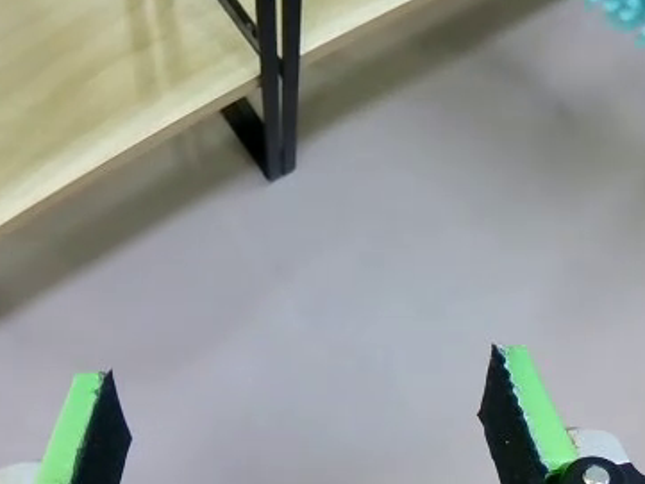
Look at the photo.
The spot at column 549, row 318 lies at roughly 48.6 centimeters from the camera.
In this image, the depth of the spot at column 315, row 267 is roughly 48.7 centimeters.
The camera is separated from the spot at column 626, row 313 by 49.0 centimeters.
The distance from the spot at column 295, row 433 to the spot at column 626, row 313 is 28.0 centimeters.
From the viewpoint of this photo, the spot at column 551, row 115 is 53.3 centimeters away.
